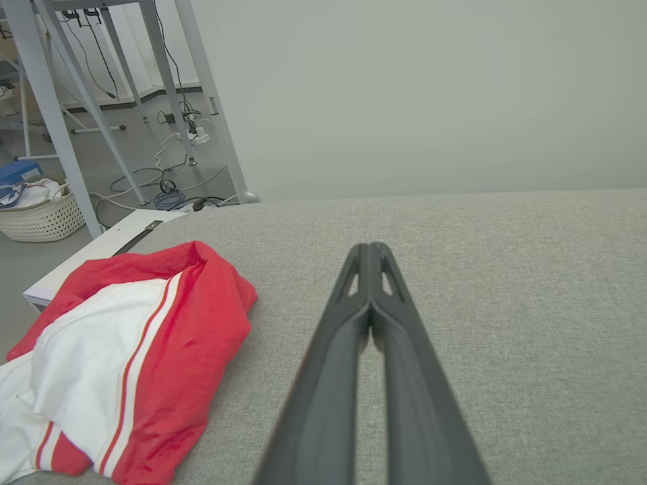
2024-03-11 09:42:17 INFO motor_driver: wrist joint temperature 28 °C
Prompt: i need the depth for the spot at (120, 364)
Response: 24.5 centimeters

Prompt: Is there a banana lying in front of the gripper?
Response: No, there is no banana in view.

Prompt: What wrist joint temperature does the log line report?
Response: 28 °C

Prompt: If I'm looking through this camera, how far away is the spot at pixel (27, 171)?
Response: 131.7 centimeters

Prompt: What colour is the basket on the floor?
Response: Off-white

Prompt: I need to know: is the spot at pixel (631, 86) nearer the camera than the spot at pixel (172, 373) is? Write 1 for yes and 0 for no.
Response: 0

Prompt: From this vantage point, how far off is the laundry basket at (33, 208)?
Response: 112.9 centimeters

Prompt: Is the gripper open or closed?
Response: Closed

